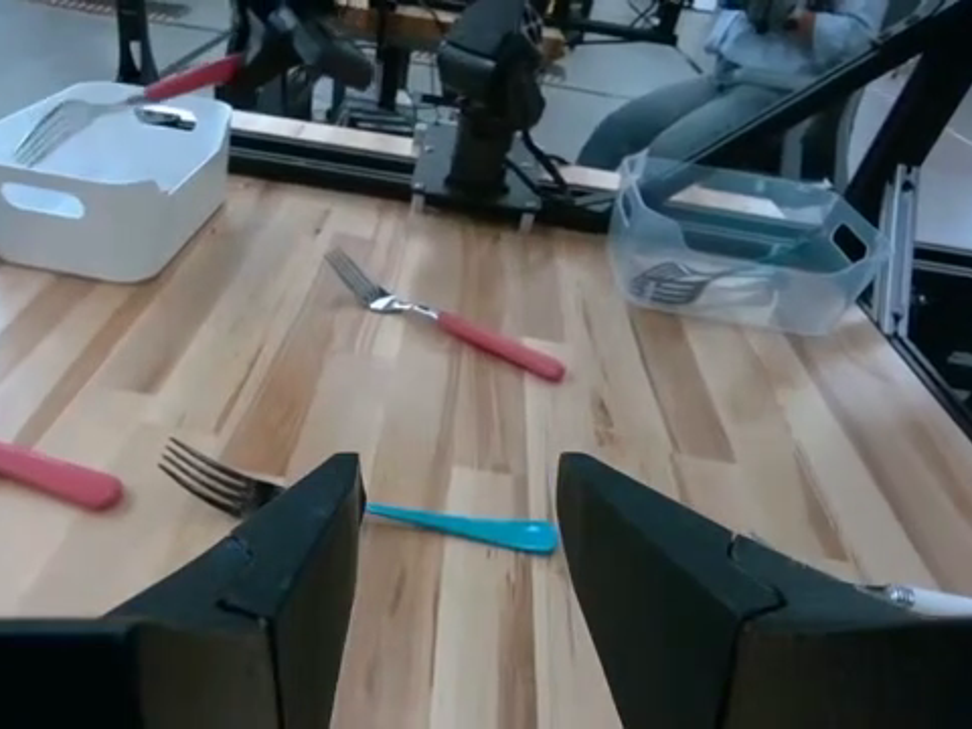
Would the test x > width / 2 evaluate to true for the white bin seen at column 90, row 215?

no

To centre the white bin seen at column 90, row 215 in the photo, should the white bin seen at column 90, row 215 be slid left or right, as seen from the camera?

right

